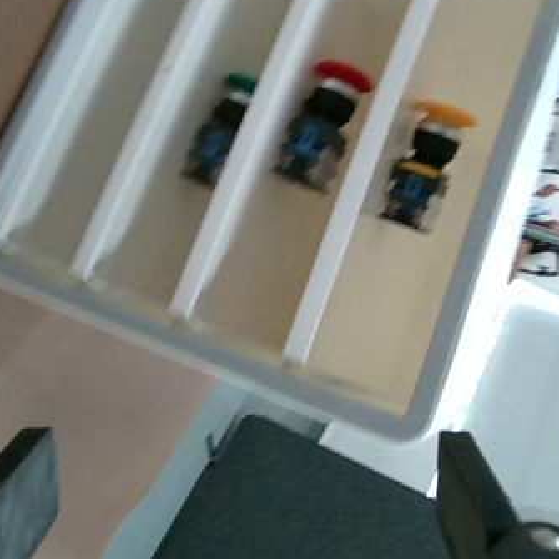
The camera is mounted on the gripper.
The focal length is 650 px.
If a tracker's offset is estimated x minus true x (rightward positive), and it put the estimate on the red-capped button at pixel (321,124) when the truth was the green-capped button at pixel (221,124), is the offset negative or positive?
positive
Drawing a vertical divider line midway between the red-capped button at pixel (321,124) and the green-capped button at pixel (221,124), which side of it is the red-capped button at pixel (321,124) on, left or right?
right
